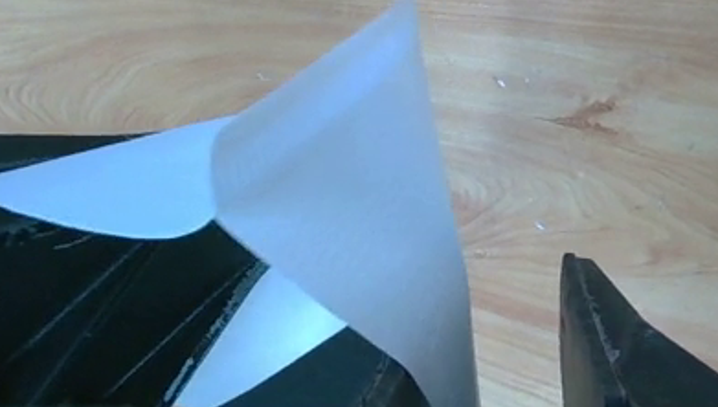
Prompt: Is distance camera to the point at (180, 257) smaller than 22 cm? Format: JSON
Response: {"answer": true}

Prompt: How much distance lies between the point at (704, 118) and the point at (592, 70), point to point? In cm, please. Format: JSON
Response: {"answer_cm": 4.2}

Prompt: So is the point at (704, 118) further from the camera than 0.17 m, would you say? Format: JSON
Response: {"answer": true}

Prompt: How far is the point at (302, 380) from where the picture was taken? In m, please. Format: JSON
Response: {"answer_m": 0.089}

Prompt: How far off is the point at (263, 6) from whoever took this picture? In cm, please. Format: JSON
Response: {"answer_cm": 35.1}

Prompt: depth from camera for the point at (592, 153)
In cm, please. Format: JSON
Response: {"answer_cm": 26.5}

